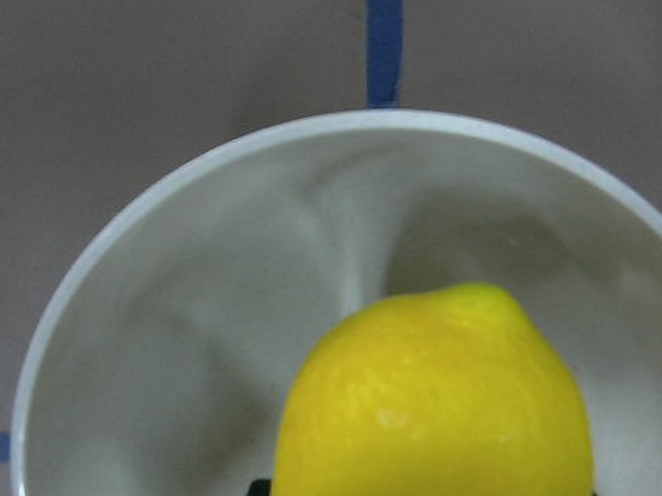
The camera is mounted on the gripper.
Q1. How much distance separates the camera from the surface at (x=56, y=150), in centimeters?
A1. 20 cm

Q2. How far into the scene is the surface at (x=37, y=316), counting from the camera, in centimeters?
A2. 21 cm

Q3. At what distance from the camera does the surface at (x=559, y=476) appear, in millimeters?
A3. 122 mm

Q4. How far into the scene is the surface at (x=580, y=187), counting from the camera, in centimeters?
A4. 13 cm

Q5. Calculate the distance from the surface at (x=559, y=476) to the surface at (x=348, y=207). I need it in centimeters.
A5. 9 cm

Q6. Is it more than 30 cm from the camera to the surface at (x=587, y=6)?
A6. no

